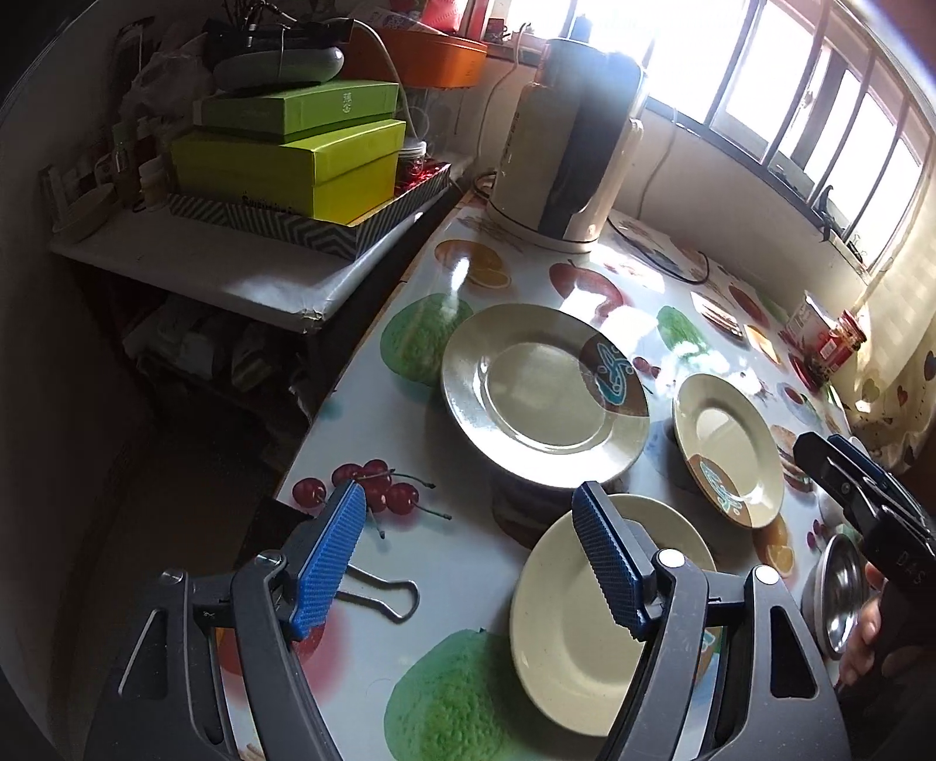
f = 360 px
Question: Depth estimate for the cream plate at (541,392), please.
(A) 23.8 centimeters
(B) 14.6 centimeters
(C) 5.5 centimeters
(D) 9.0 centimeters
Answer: A

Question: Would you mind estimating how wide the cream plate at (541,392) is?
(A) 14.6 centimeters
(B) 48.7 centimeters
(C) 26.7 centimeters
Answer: A

